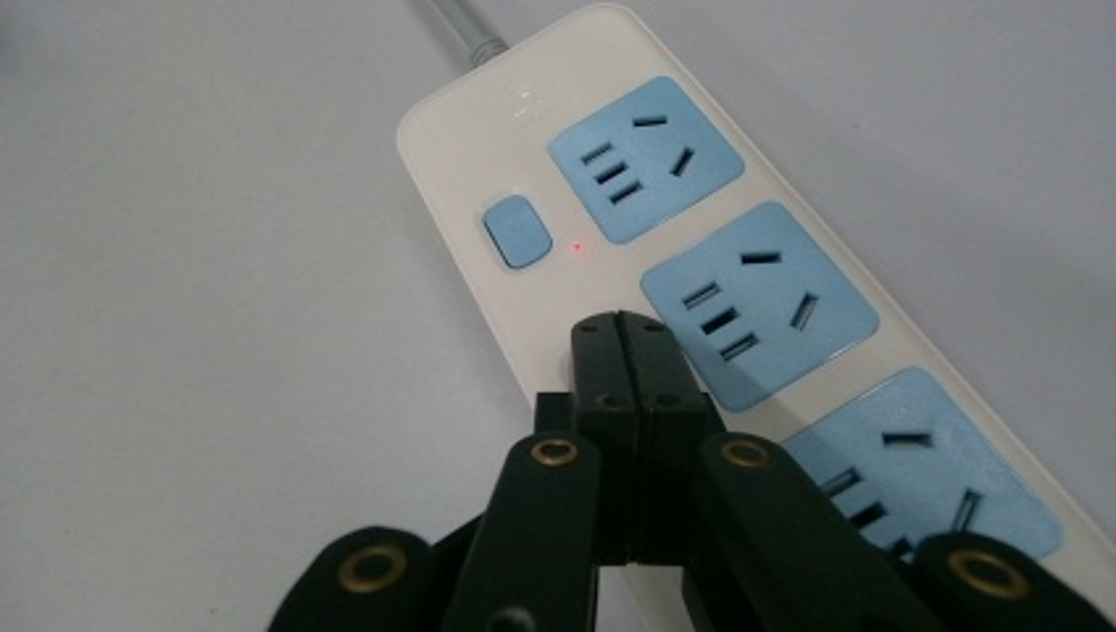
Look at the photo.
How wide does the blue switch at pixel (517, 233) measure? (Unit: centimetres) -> 1.1 centimetres
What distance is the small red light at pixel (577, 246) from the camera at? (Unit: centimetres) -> 12.4 centimetres
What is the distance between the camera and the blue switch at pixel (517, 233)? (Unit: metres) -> 0.128 metres
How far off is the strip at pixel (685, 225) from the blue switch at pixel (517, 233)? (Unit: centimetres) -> 3.7 centimetres
